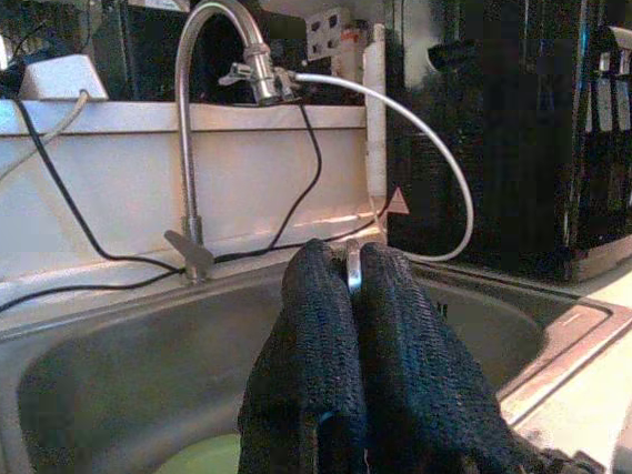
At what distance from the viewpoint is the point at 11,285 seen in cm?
49.9

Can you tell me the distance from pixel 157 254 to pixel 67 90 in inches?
8.94

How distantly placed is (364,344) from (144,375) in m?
0.504

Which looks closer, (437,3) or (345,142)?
(437,3)

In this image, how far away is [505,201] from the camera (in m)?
0.567

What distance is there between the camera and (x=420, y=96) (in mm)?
621

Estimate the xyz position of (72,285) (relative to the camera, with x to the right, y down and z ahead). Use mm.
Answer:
(-289, 58, 527)

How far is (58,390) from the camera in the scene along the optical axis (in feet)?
1.372

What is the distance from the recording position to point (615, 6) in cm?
46.0

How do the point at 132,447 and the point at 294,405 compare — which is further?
the point at 132,447

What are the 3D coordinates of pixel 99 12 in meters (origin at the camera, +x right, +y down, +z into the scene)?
(-0.320, -0.332, 0.654)

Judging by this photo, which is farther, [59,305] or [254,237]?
[254,237]

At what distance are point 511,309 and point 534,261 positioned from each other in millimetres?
89

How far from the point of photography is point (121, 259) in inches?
21.05

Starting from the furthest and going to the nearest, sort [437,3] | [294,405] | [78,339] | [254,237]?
1. [254,237]
2. [437,3]
3. [78,339]
4. [294,405]

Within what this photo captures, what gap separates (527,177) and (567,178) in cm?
4.6

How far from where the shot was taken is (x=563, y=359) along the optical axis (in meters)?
0.370

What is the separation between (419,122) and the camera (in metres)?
0.504

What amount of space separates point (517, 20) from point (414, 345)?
544mm

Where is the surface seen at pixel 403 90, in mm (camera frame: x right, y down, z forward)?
(126, -209, 642)

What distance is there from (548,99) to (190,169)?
420 mm

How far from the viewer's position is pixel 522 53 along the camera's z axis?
50.2cm

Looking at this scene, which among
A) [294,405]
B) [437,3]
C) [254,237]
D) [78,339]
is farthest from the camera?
[254,237]
